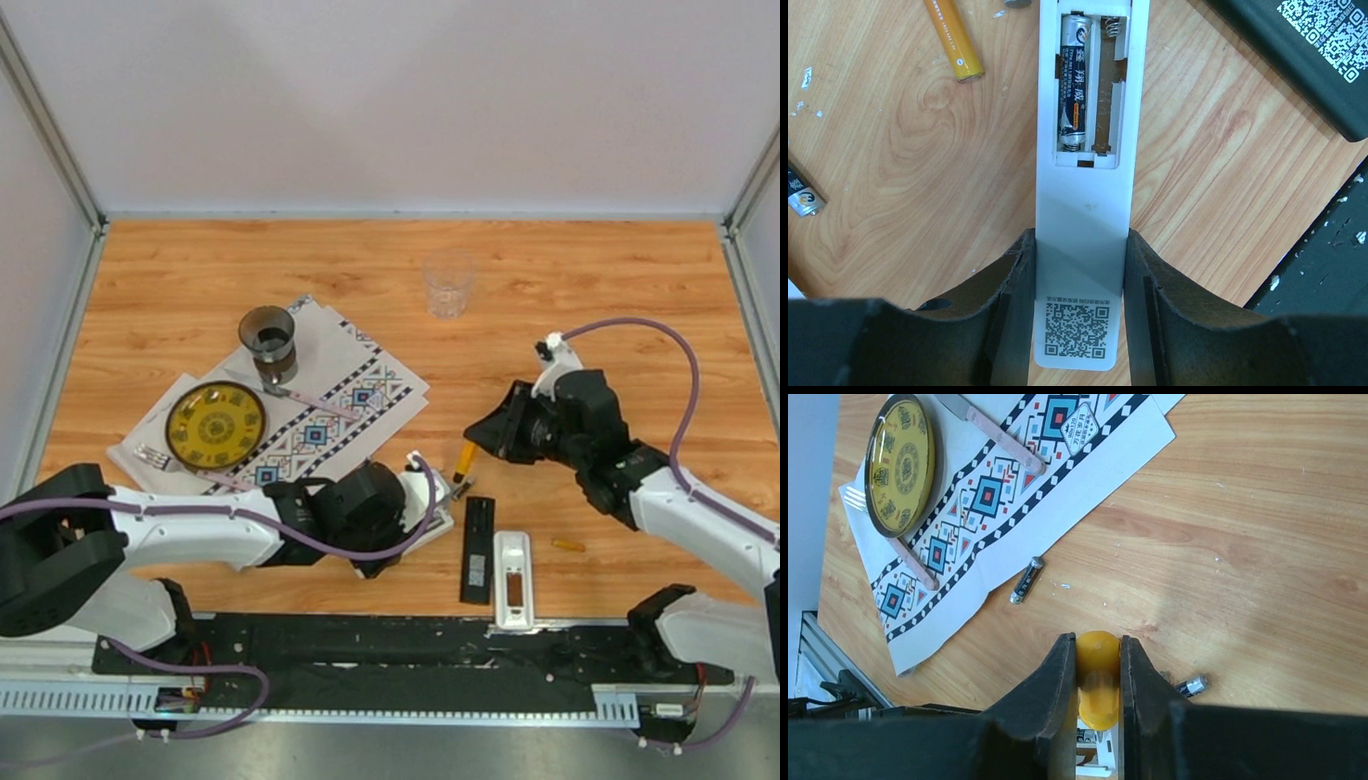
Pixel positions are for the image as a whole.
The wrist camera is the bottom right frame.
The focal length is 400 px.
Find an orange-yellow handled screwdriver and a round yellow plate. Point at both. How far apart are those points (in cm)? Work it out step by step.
Orange-yellow handled screwdriver: at (1098, 700), depth ≈ 13.2 cm
Round yellow plate: at (899, 464), depth ≈ 43.9 cm
Gap across the image ≈ 28.6 cm
Depth gap = 43.9 - 13.2 = 30.7 cm
Total distance = √(gap across the image² + depth gap²) = √(28.6² + 30.7²) = 42.0 cm
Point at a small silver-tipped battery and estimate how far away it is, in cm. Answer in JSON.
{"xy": [1193, 685], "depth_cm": 21.8}
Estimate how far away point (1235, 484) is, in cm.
21.2
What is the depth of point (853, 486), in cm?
51.1
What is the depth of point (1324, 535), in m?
0.18
